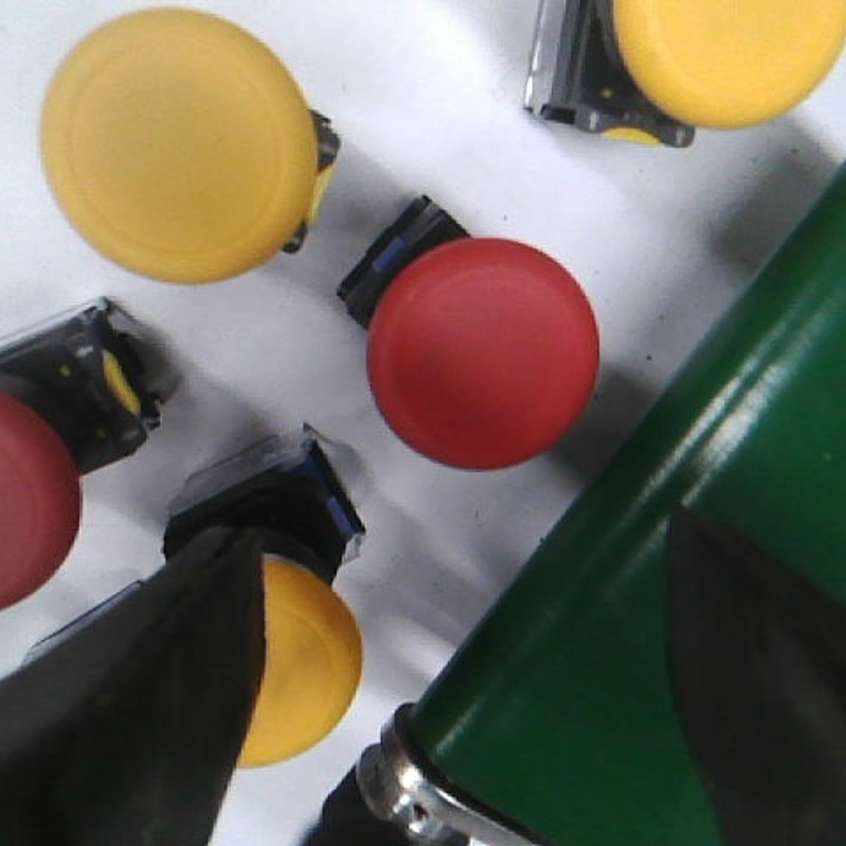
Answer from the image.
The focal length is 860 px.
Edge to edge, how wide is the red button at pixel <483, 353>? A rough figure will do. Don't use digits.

four centimetres

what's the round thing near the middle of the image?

a red push button

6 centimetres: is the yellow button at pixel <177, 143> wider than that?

no

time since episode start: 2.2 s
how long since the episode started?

2.2 s

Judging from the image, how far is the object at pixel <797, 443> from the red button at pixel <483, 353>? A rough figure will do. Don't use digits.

six centimetres

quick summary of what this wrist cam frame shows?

Looking down at red and yellow round-topped push buttons with black bodies scattered on a white surface, next to a large glossy green cylinder-like object with a metal rim, with dark gripper fingers at the bottom.

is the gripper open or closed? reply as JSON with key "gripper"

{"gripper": "open"}

